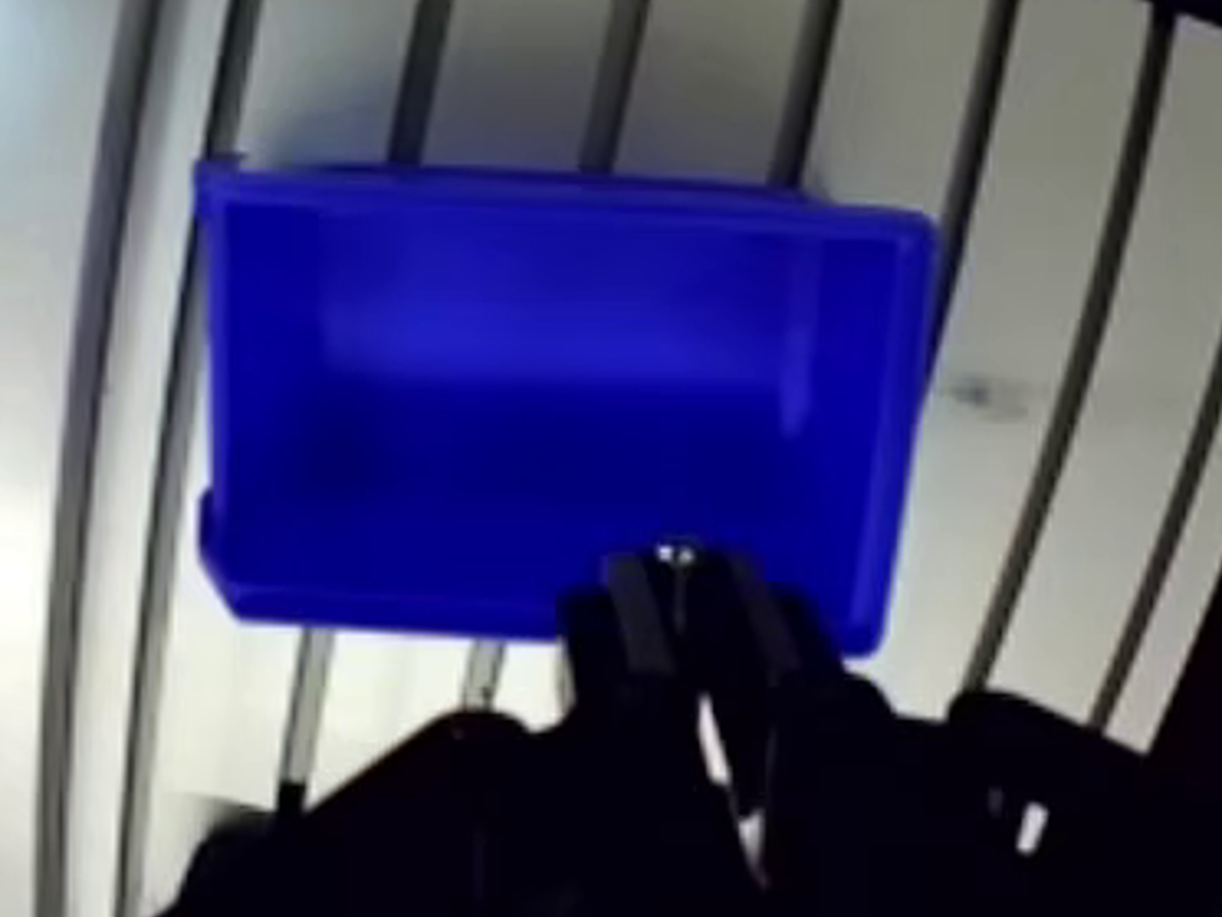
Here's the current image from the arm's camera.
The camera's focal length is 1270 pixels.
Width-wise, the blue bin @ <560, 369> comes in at 10.5 cm.
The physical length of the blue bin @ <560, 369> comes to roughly 16.8 cm.
